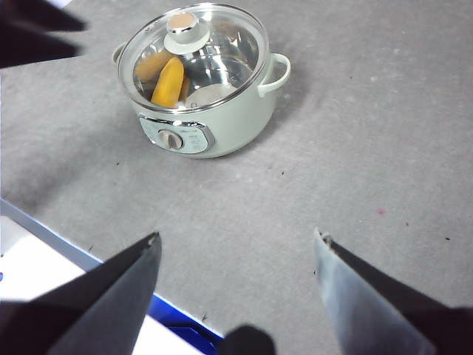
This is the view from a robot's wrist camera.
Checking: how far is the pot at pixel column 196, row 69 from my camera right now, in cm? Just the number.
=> 60.4
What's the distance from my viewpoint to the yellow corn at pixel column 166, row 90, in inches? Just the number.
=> 22.0
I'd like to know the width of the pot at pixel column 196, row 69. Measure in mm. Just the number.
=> 236
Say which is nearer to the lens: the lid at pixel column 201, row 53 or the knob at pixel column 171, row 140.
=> knob
